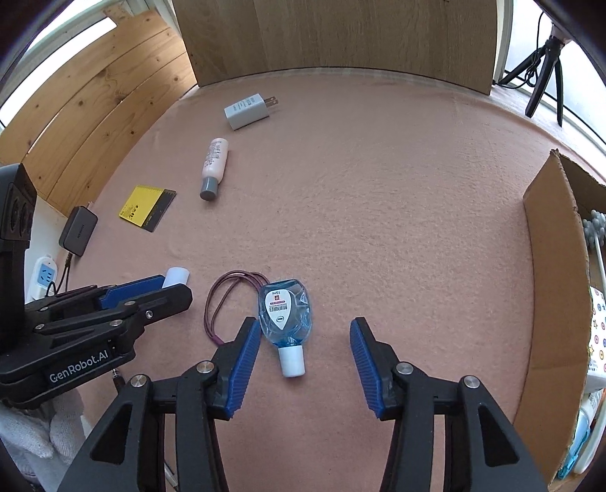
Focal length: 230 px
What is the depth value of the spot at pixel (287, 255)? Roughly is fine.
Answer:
6 inches.
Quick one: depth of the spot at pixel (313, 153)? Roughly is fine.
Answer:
8 inches.
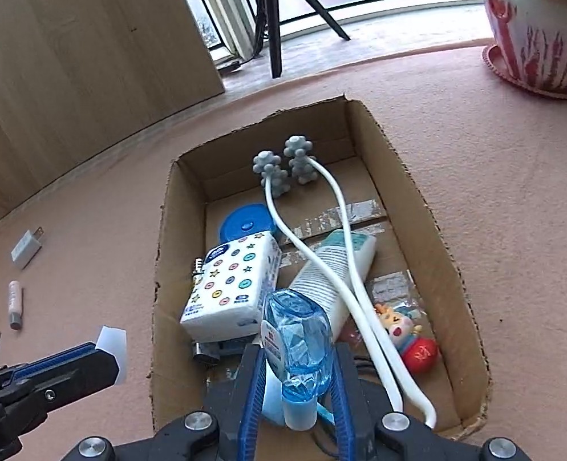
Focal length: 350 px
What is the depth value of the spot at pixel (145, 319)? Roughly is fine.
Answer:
11 inches.
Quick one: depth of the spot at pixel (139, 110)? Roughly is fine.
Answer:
19 inches.
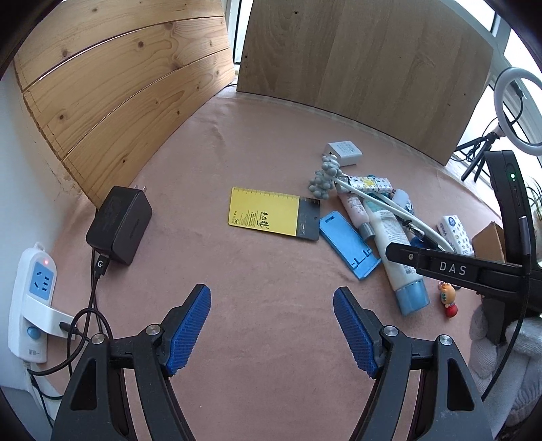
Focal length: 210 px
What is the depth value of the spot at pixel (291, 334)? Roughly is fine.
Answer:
6 inches.
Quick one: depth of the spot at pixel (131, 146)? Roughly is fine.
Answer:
8 inches.
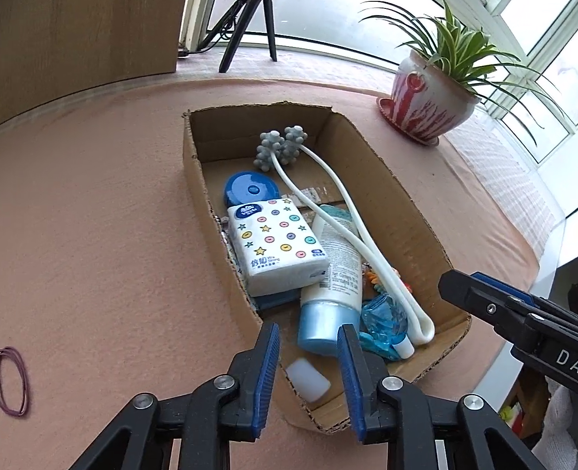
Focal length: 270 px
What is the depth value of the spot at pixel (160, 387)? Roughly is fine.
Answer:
6 inches.
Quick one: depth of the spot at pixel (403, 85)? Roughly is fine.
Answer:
16 inches.
